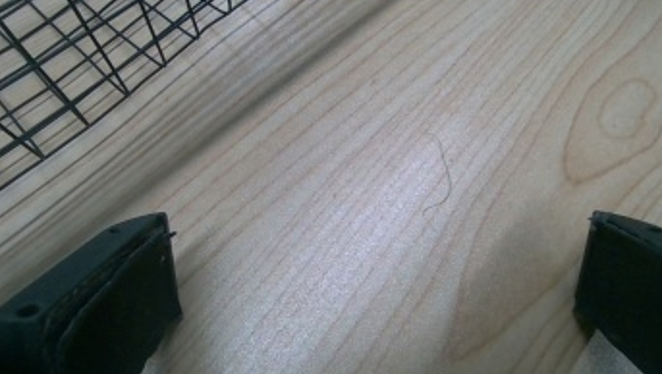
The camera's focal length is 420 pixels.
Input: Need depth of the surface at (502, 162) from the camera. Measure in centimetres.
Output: ~11 centimetres.
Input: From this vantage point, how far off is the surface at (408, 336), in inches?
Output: ~4 inches.
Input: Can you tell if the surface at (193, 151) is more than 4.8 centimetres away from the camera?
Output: Yes.
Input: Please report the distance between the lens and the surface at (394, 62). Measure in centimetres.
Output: ~13 centimetres.
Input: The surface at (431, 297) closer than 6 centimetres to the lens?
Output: No.
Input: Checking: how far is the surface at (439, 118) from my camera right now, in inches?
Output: ~5 inches.
